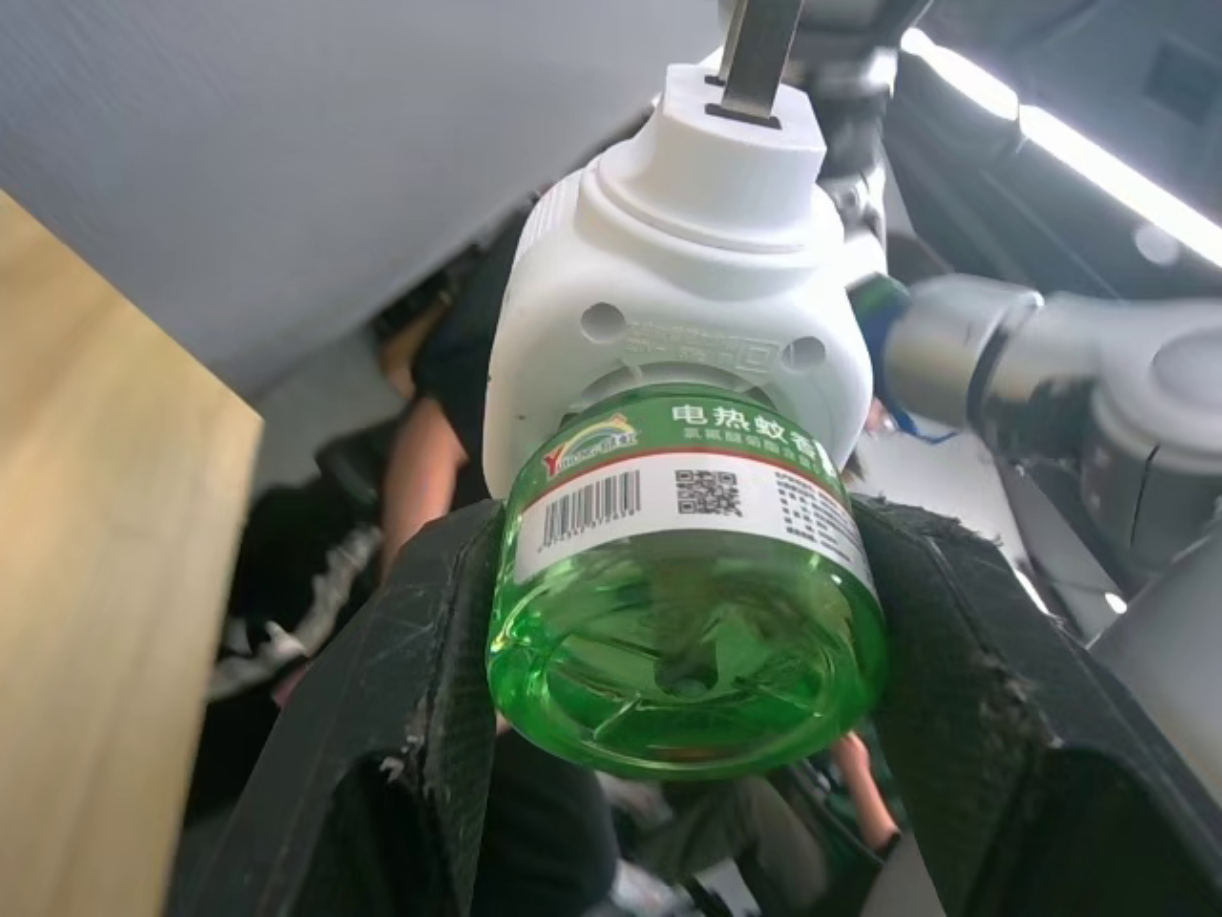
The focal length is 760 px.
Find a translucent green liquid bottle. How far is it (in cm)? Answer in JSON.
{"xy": [684, 606], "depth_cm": 7.4}
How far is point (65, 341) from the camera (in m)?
0.361
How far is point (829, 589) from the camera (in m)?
0.073
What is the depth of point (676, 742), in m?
0.087
